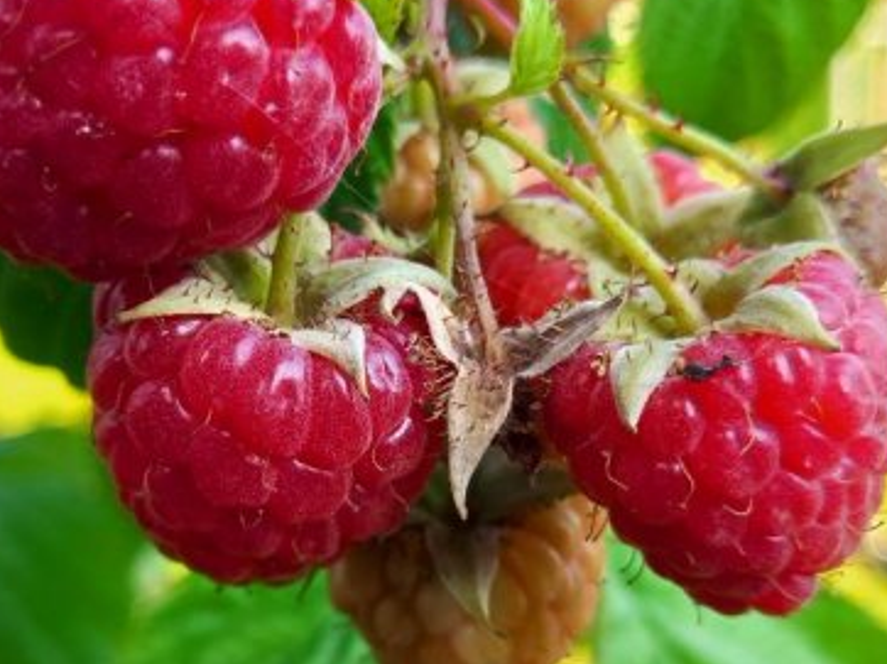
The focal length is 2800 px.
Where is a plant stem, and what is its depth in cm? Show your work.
Position in the image: (606, 226)
Edges: (488, 121), (702, 322)
Span in the image = √((702 − 488)² + (322 − 121)²) = 294 px
Actual span ≈ 1.4 cm
Depth = focal length × actual span ÷ span in the image = 2800 × 1.4 ÷ 294 = 13.3 cm
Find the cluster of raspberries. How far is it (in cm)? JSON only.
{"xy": [346, 407], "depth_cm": 13.1}
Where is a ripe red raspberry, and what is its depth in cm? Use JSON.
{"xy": [143, 77], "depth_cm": 12.5}
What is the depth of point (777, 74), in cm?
18.0
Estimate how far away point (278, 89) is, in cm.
12.5
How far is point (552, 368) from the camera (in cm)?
13.4
